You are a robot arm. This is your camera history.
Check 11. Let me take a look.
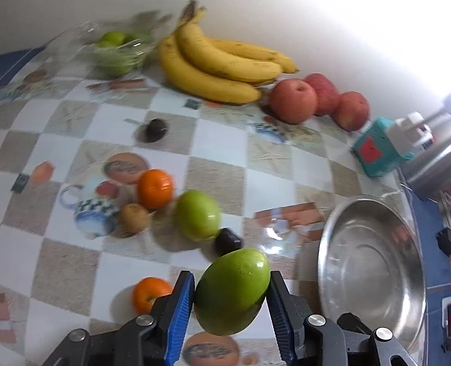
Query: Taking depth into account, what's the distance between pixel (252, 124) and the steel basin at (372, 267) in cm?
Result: approx. 25.6 cm
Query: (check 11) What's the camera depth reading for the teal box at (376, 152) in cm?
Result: approx. 31.9 cm
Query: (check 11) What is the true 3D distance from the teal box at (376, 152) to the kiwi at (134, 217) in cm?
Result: approx. 36.0 cm
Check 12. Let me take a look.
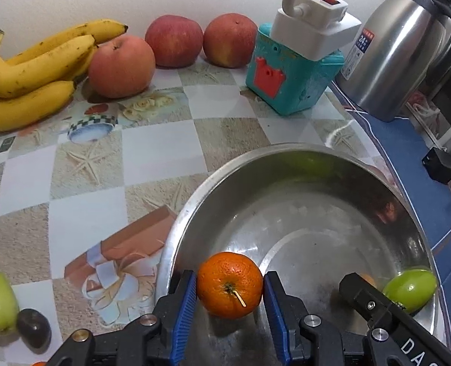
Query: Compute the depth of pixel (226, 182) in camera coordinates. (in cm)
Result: approx. 14.4 cm
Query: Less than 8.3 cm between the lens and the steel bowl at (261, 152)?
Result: no
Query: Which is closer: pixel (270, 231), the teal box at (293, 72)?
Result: pixel (270, 231)
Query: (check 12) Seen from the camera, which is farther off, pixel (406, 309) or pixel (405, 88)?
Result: pixel (405, 88)
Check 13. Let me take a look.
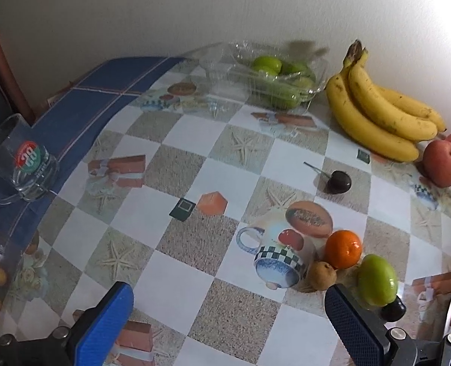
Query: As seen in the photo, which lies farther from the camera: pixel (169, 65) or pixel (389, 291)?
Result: pixel (169, 65)
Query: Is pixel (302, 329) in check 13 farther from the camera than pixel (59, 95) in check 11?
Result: no
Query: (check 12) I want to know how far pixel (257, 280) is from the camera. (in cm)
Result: approx. 10.7 cm
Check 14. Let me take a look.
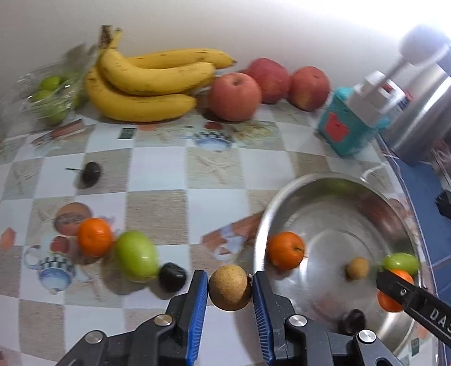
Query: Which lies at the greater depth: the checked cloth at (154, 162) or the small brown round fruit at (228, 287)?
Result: the checked cloth
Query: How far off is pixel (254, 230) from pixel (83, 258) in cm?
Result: approx. 17.8 cm
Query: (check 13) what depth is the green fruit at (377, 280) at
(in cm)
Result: approx. 15.4 cm
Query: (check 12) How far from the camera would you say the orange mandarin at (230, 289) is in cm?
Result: approx. 10.0 cm
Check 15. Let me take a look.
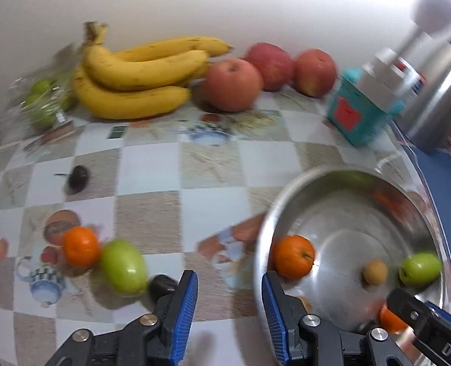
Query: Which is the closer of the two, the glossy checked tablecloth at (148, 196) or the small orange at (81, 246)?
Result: the small orange
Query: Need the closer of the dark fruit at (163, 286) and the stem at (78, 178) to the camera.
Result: the dark fruit
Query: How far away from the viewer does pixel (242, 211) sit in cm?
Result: approx. 21.2 cm
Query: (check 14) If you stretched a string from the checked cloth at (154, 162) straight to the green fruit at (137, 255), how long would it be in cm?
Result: approx. 12.1 cm
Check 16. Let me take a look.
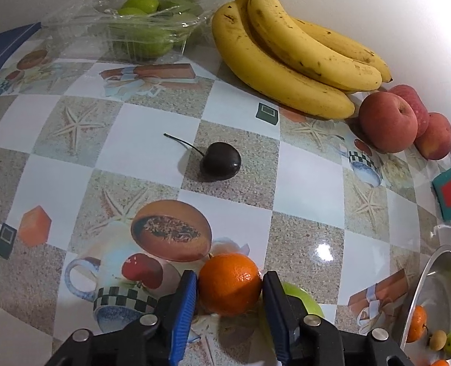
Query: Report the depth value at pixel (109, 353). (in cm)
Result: approx. 5.5 cm
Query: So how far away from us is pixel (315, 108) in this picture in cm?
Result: approx. 19.8 cm
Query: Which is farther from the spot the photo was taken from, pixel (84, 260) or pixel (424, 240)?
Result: pixel (424, 240)
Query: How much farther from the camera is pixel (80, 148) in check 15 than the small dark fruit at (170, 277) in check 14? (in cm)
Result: 6.2 cm
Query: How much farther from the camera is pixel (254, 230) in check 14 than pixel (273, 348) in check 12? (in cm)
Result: 11.4 cm
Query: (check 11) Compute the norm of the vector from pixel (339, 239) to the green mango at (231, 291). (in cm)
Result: approx. 21.5 cm
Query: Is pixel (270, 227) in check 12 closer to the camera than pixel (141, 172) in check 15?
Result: yes
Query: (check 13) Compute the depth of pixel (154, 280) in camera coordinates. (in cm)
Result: approx. 19.5 cm
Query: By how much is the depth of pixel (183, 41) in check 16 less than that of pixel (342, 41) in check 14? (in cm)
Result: 14.7 cm
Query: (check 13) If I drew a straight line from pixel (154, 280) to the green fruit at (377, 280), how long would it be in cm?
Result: approx. 20.5 cm
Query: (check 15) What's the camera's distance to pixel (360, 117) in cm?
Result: approx. 24.7 cm
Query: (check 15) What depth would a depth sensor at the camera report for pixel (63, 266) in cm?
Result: approx. 16.9 cm
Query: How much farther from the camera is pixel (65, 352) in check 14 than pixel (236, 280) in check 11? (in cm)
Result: 3.7 cm
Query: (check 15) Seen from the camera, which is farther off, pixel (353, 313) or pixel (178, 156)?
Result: pixel (178, 156)
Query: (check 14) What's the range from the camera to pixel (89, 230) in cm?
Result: approx. 17.6 cm
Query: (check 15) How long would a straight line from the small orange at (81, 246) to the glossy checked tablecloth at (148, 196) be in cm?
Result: approx. 8.0 cm
